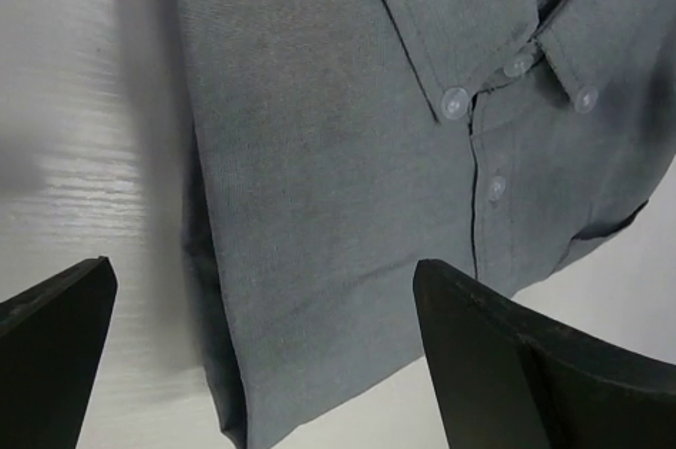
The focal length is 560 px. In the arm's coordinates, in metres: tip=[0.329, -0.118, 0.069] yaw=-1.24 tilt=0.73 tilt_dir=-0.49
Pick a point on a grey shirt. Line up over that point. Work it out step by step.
Grey shirt: at (446, 66)
Where the gripper would land: (210, 226)
Gap right in the picture ≈ 0.089 m
Gap up in the picture ≈ 0.043 m
Picture right, in the arm's axes = (cos(yaw), sin(yaw)) = (cos(-1.24), sin(-1.24)) = (0.325, -0.946)
Picture up, in the arm's axes = (-sin(yaw), cos(yaw)) = (0.946, 0.325)
Move = gap right × picture right + gap up × picture up = 0.089 × (0.325, -0.946) + 0.043 × (0.946, 0.325) = (0.070, -0.070) m
Goal = tip + move = (0.329, -0.118) + (0.070, -0.070) = (0.399, -0.188) m
Length of the move = √(0.070² + (-0.070)²) = 0.099 m
Lined up already (within 0.02 m)? 0.099 ≥ 0.02, so no
